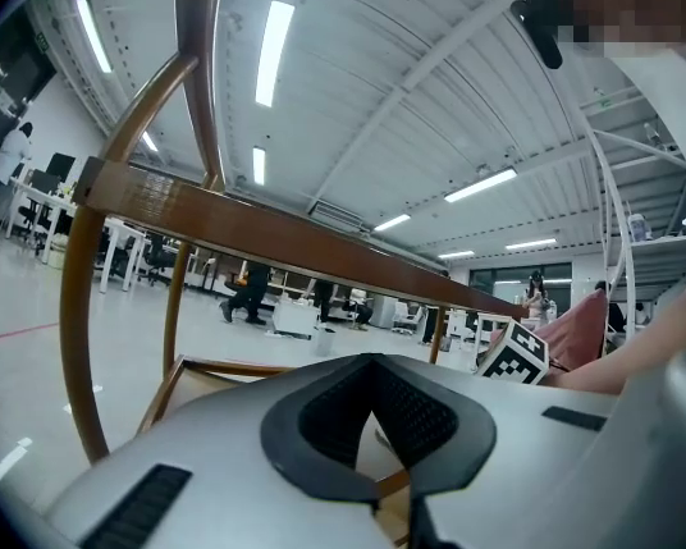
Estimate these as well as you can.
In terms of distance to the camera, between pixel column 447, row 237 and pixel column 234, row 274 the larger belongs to pixel column 447, row 237.
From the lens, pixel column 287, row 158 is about 3.23 m away.
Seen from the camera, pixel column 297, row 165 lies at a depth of 3.41 m.
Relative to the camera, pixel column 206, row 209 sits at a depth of 0.11 m.
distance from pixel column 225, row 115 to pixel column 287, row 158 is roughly 1.30 m
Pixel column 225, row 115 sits 2.24 m from the camera.
